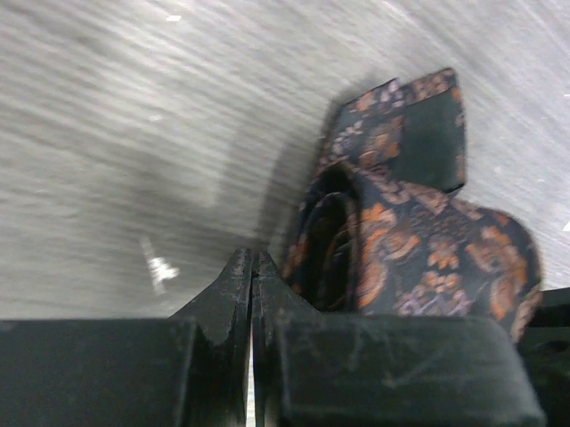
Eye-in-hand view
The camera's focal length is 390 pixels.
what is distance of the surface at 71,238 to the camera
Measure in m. 0.116 meters
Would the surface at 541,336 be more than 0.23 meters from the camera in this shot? no
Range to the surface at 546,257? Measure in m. 0.275 meters
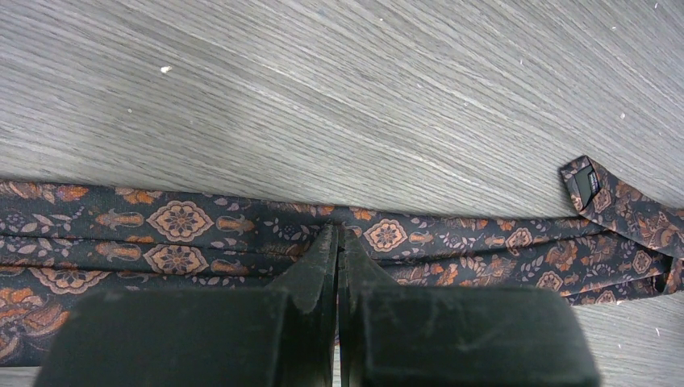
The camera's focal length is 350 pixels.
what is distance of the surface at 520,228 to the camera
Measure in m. 0.192 meters
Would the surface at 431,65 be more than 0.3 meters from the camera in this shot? no
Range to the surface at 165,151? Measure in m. 0.123 meters
